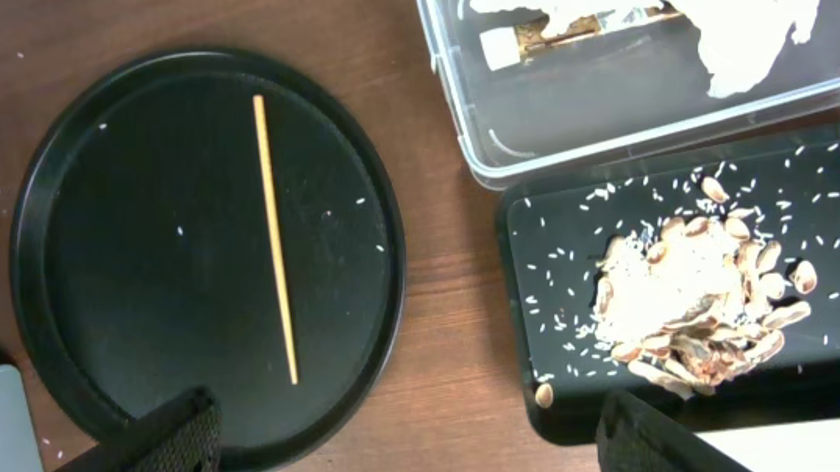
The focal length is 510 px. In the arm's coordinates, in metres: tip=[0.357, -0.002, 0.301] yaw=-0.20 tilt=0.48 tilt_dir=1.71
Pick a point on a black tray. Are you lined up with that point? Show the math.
Black tray: pixel (839, 379)
Spot straight below the gripper: (475, 283)
Gap right in the picture ≈ 0.252 m
Gap up in the picture ≈ -0.062 m
Picture right, in the arm's axes = (cos(yaw), sin(yaw)) = (cos(-0.20), sin(-0.20)) = (0.980, -0.199)
Picture up, in the arm's axes = (-sin(yaw), cos(yaw)) = (0.199, 0.980)
Move = gap right · picture right + gap up · picture up = 0.252 · (0.980, -0.199) + (-0.062) · (0.199, 0.980) = (0.235, -0.111) m
Goal = tip + move = (0.357, -0.002) + (0.235, -0.111) = (0.592, -0.113) m
Length of the move = √(0.235² + (-0.111)²) = 0.260 m
Lined up (within 0.02 m)? 0.260 ≥ 0.02, so no
